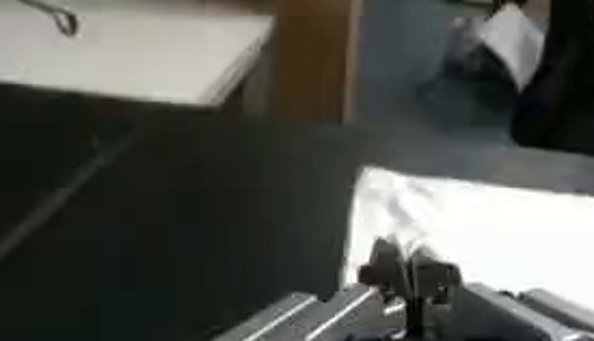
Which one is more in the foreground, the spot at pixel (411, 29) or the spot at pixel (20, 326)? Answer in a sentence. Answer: Of the spot at pixel (20, 326) and the spot at pixel (411, 29), the one nearer the lens is the spot at pixel (20, 326).
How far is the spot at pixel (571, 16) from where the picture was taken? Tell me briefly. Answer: The spot at pixel (571, 16) sits 5 feet from the camera.
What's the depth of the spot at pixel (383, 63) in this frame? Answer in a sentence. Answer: Judging by eye, the spot at pixel (383, 63) is 13 feet from the camera.
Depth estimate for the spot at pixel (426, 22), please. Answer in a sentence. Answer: The z-distance from the camera to the spot at pixel (426, 22) is 16 feet.
